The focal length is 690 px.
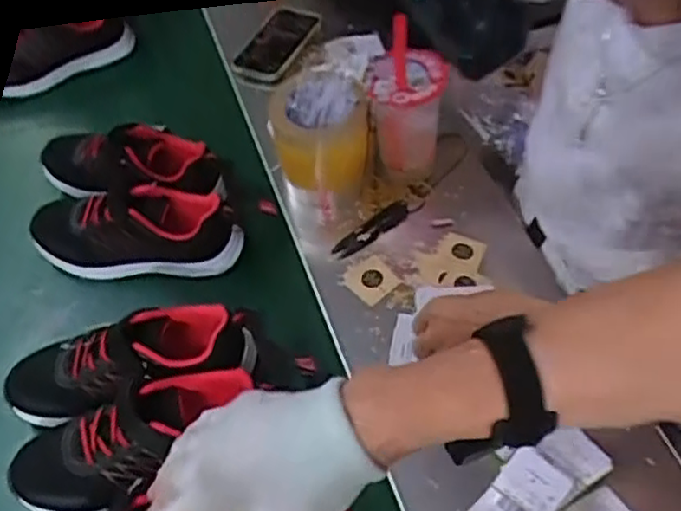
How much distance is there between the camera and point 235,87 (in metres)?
0.913

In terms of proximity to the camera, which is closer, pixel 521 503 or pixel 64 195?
pixel 521 503

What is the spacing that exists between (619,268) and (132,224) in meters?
0.478

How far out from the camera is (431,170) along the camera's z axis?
782mm

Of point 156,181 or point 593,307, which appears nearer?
point 593,307

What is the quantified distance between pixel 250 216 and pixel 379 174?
15.4cm

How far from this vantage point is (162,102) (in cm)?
94.8

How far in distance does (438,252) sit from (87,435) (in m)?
0.394

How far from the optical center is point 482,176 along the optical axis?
84.4 centimetres

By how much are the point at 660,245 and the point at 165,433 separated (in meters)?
0.443

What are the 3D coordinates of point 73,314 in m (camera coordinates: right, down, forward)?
(-0.287, 0.064, 0.744)

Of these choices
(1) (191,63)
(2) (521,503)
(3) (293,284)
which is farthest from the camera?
(1) (191,63)

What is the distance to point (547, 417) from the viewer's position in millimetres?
364

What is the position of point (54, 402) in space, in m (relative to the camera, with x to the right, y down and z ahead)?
(-0.265, 0.136, 0.640)

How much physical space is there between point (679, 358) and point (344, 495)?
0.595 feet

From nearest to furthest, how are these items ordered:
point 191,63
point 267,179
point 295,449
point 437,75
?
point 295,449 → point 437,75 → point 267,179 → point 191,63

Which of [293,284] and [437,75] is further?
[293,284]

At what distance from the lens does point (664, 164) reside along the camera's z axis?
516 mm

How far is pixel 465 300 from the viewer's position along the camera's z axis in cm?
60.0

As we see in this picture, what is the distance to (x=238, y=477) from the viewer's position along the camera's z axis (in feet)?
1.159

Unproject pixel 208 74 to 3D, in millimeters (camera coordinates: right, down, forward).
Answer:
(-181, -249, 949)

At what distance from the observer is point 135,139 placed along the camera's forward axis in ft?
2.590

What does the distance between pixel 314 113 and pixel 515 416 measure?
1.579ft
